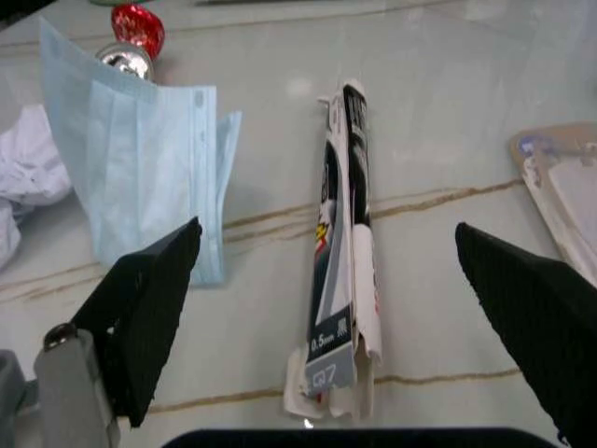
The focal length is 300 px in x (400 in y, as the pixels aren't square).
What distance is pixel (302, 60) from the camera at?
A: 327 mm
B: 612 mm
A
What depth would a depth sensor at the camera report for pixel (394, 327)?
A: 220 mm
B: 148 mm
B
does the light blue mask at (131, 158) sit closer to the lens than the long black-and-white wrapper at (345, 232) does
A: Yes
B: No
B
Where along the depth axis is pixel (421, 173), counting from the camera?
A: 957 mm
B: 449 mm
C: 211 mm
C
